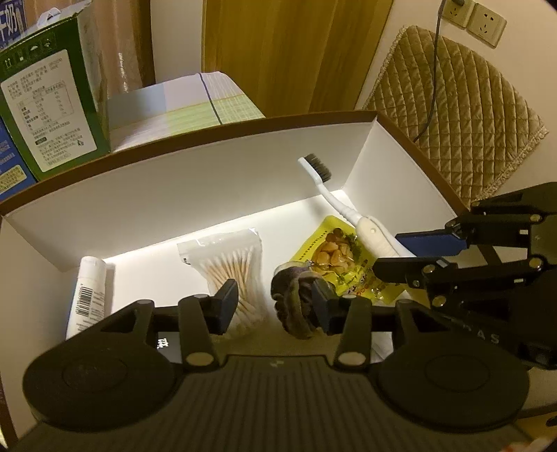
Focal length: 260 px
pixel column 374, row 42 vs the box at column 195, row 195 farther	pixel column 374, row 42
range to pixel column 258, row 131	7.1 in
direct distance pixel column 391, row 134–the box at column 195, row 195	7.1 in
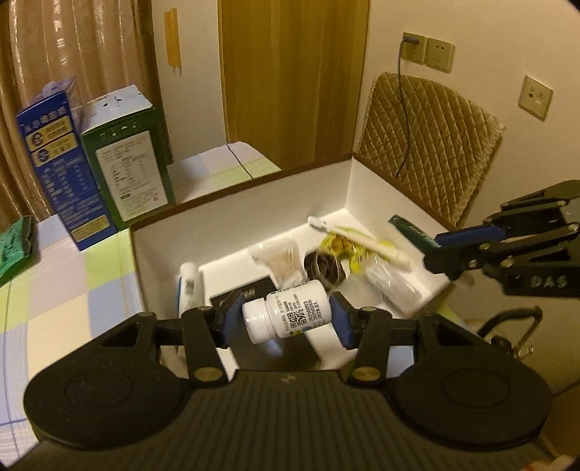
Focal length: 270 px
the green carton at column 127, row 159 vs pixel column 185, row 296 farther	the green carton at column 127, row 159
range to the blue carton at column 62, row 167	11.6 in
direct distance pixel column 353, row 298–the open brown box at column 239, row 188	7.9 in
